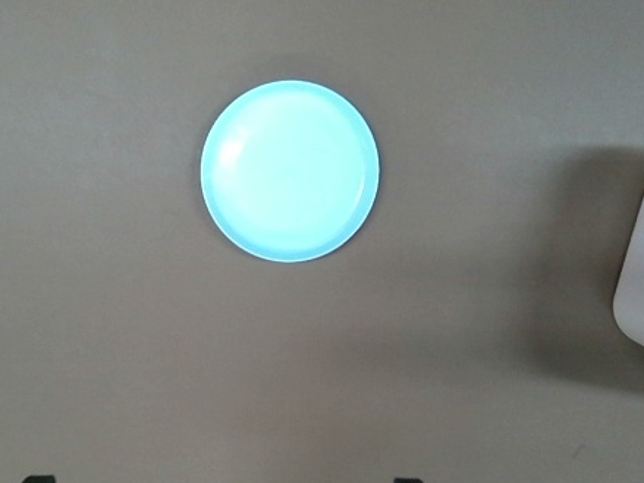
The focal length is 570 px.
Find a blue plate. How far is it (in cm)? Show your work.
Pixel: (289, 168)
Edges: (289, 81), (289, 262)
Apparent size = 262 − 81 = 181 px
Actual size ≈ 18.6 cm
Distance = focal length × actual size ÷ apparent size = 570 × 18.6 ÷ 181 = 58.6 cm
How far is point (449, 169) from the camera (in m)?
0.600
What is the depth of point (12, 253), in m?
0.638
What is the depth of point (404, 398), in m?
0.648
